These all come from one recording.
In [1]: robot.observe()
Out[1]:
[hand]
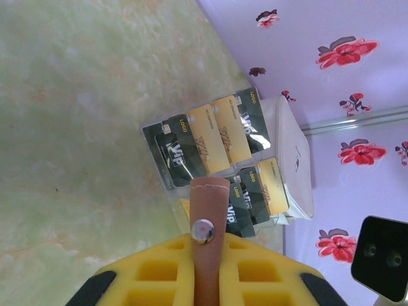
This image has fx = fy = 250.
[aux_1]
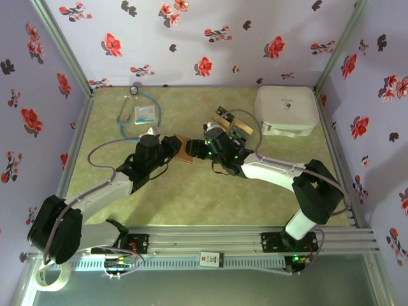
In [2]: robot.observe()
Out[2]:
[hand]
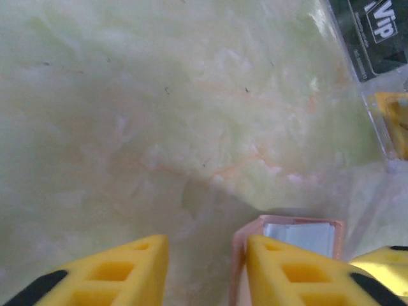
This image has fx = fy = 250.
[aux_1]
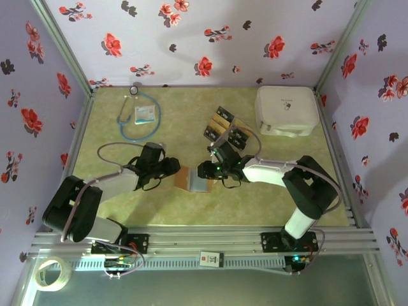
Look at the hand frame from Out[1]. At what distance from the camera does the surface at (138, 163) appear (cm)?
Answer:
28.9
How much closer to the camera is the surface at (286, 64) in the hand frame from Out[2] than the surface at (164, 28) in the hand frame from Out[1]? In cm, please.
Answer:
19.3
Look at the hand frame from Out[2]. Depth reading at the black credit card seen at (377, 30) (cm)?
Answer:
19.6
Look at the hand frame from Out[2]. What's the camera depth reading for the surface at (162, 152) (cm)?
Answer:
12.1
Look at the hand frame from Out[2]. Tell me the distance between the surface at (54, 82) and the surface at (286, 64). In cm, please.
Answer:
14.2
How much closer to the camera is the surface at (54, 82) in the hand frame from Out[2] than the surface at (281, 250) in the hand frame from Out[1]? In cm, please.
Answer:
57.8
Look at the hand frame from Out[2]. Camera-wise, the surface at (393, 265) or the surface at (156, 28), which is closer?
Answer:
surface at (156, 28)
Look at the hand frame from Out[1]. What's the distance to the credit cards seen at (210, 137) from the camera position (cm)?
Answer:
31.1
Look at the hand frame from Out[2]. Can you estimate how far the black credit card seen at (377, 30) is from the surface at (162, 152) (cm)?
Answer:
19.9
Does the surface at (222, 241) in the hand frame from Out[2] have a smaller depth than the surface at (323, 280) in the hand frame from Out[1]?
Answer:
No.
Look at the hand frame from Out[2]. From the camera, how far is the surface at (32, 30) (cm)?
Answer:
9.2
